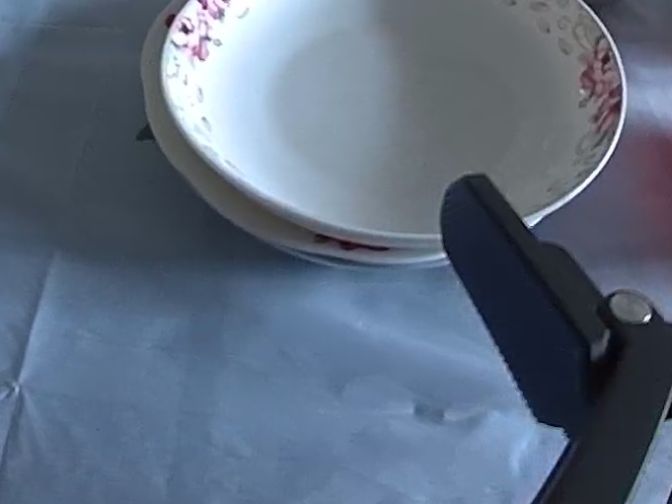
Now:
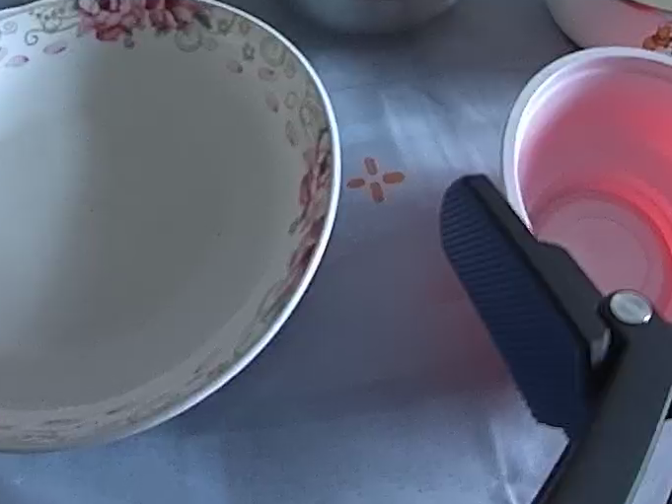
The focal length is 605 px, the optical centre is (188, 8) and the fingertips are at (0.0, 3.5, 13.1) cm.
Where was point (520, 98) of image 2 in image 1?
out of view
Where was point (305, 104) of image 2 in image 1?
[578, 23]
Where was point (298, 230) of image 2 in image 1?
[589, 104]
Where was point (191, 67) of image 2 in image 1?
out of view
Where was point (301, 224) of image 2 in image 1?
[591, 100]
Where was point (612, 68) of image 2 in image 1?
out of view
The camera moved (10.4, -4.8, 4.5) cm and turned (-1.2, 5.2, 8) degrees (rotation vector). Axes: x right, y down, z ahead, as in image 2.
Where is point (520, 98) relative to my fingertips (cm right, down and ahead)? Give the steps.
Match in image 1: out of view, so can't triangulate
Depth: about 16.9 cm
Right of the camera: about 10.5 cm
Down from the camera: about 2.8 cm
Offset = (right, down, depth) - fingertips = (10.5, 2.8, 16.9) - (0.0, 3.5, 13.1) = (10.5, -0.7, 3.8) cm
Is that point where the fingertips would close? no
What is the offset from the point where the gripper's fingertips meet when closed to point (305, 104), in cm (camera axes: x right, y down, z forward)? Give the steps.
Match in image 1: (578, 23)
Lens distortion: too large to triangulate
Depth: about 17.9 cm
Right of the camera = (x - centre x) * depth / focal length = (305 - 188) * 17.9 / 605 = 3.5 cm
Down from the camera = (y - centre y) * depth / focal length = (104 - 8) * 17.9 / 605 = 2.8 cm
Offset = (right, down, depth) - fingertips = (3.5, 2.8, 17.9) - (0.0, 3.5, 13.1) = (3.5, -0.7, 4.8) cm
Is that point where the fingertips would close? no
